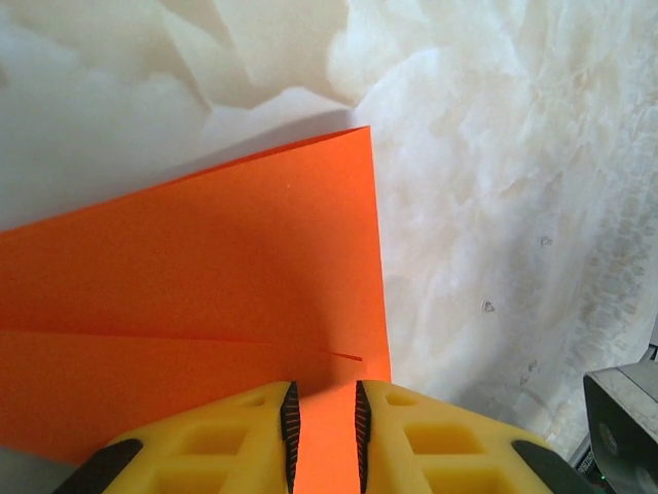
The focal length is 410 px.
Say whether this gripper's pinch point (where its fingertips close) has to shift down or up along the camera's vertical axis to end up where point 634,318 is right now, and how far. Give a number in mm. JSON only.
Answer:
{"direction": "down", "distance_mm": 34}

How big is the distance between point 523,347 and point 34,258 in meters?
0.204

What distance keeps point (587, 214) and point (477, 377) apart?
0.119m

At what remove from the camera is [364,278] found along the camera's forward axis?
3.93 inches

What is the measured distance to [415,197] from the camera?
0.360ft

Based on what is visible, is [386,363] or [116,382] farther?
[386,363]

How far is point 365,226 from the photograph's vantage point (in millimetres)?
96

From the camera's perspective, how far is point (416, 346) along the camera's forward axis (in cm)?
12.8

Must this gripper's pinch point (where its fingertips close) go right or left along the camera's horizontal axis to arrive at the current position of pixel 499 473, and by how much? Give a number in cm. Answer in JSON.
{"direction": "right", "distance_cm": 2.5}

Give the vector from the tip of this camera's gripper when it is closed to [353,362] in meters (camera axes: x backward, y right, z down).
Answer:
(-0.011, 0.007, -0.005)

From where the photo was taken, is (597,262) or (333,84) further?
(597,262)

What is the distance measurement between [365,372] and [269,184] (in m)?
0.061

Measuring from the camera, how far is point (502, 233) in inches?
5.95

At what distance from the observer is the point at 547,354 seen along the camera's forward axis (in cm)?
22.6

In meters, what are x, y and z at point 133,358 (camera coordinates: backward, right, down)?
(-0.064, -0.030, 0.017)

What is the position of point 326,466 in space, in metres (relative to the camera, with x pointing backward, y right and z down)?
(-0.108, 0.001, 0.058)

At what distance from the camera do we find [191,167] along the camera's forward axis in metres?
0.067

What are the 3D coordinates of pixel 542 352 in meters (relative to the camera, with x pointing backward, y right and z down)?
(-0.219, 0.120, 0.056)

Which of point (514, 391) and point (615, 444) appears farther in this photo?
point (514, 391)

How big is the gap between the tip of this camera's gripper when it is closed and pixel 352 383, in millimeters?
15

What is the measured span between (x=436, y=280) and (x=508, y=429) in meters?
0.063

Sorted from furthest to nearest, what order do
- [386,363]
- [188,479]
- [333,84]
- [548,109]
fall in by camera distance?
[548,109]
[386,363]
[333,84]
[188,479]

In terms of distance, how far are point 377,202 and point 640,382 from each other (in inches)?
4.12

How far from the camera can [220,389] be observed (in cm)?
7.7

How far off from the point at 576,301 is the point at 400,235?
7.46 inches

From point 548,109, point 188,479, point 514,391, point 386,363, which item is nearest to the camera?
point 188,479

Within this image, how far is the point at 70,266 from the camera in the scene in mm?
56
